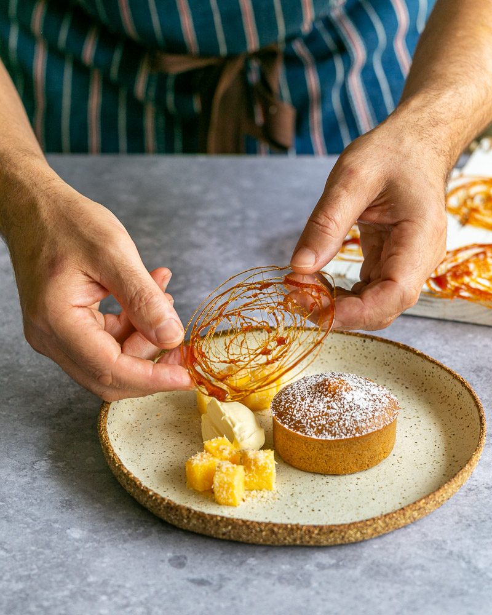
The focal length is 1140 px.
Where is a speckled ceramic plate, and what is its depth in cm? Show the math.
Position in the image: (299, 493)
Edges: (117, 478), (483, 435)
Span in pixels = √((483 - 117)² + (478 - 435)²) = 369 px
Physical span ≈ 23.5 cm
Distance from the camera = focal length × physical span / span in pixels = 1140 × 23.5 / 369 = 72.6 cm
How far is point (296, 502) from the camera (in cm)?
69.9
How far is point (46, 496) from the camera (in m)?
0.72
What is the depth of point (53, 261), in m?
0.73
